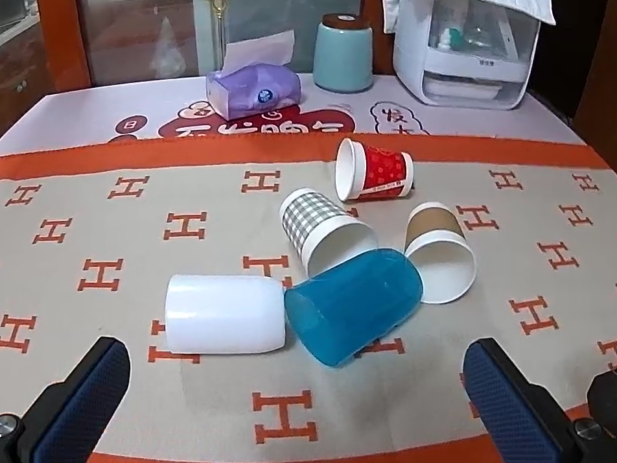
[request] Which direction, left or right, is a sideways-moving arm going if it passes over the white appliance at pixel (464,13) before the blue plastic cup at pixel (360,299)?
[reply] left
[request] Would a photo of the blue plastic cup at pixel (360,299) taken from the same distance as one of the white appliance at pixel (464,13) show it larger?
[reply] no
[request] If the left arm grips the blue plastic cup at pixel (360,299) across its width and the right arm grips the white appliance at pixel (464,13) the same way, which arm's gripper is open wider, left arm or right arm?
[reply] right arm
[request] To tow the white appliance at pixel (464,13) further from the centre of the photo, which side of it should the rope be tied to, right or left?
[reply] right
[request] Suppose a sound pulse were emitted from the camera. Which would it hit sooner, the white appliance at pixel (464,13) or the blue plastic cup at pixel (360,299)?
[reply] the blue plastic cup
